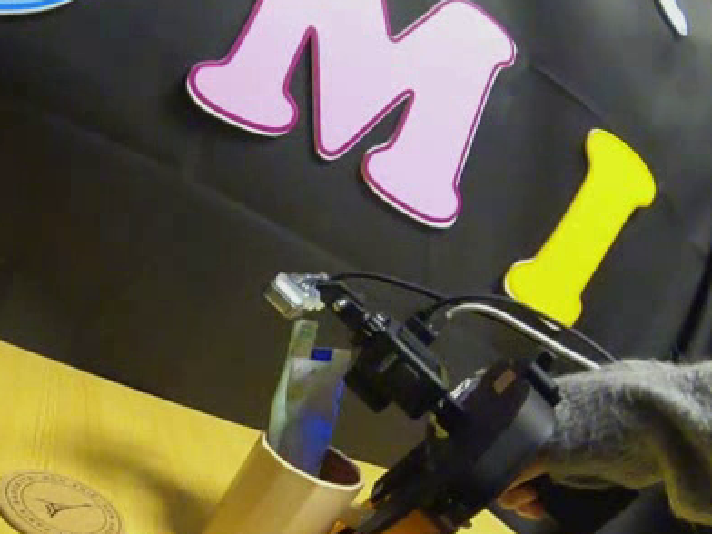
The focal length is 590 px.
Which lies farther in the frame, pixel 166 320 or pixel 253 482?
pixel 166 320

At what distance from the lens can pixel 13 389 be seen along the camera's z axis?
1.413ft

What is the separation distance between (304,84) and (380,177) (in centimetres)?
14.0

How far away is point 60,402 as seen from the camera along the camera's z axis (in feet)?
1.525

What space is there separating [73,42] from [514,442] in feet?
1.654

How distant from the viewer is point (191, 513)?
0.391 m

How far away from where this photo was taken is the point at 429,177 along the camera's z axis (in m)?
0.678

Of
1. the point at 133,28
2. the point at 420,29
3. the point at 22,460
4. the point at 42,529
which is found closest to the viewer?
the point at 42,529

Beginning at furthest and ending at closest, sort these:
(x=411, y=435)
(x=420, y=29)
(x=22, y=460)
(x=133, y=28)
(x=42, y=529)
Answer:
(x=411, y=435) > (x=420, y=29) > (x=133, y=28) > (x=22, y=460) > (x=42, y=529)

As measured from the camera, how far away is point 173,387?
625 mm

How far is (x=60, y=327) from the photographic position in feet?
1.800

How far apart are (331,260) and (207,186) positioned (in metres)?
0.169

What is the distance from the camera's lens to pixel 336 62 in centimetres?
58.9

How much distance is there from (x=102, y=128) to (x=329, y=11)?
281mm

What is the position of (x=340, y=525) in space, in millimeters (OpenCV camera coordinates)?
(7, 193, 368)

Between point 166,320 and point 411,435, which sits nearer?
point 166,320

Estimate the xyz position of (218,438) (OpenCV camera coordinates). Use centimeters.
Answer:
(-13.9, 21.1, 59.8)

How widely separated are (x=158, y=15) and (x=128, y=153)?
15.9 centimetres

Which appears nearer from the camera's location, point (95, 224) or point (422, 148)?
point (95, 224)

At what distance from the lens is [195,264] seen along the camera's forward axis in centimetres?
58.6

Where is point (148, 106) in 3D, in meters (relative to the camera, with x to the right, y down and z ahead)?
(-0.185, -0.176, 0.511)

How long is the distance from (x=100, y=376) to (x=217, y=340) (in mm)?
140

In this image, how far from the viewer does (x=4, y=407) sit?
38.5cm
